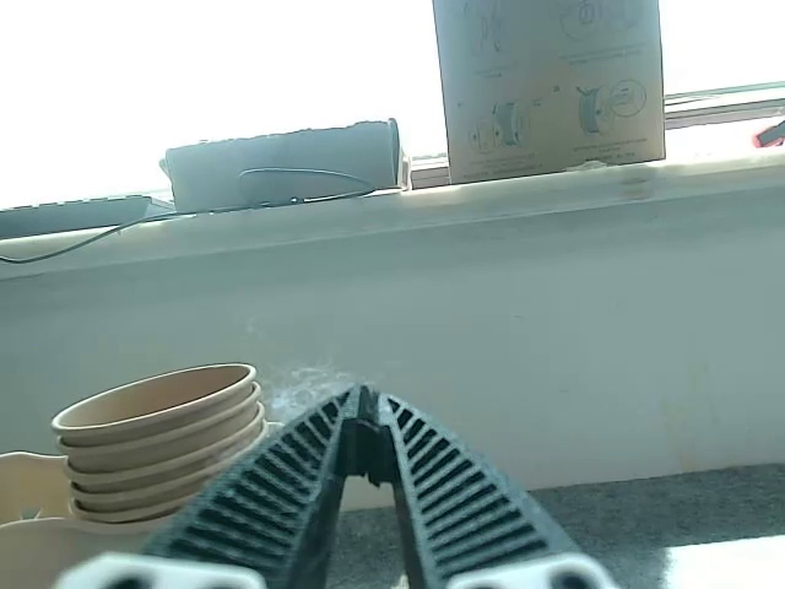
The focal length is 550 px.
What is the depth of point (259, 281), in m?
0.475
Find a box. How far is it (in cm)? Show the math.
Pixel: (546, 85)
Edges: (443, 92), (663, 72)
Span in pixels = sqrt((663 - 443)^2 + (92 - 72)^2) = 221 px
Physical span: about 18.0 cm
Distance from the camera = focal length * physical span / span in pixels = 550 * 18.0 / 221 = 44.8 cm
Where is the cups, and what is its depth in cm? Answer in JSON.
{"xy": [160, 442], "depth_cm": 18.6}
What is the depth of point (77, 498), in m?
0.191
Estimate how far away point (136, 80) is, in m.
0.802
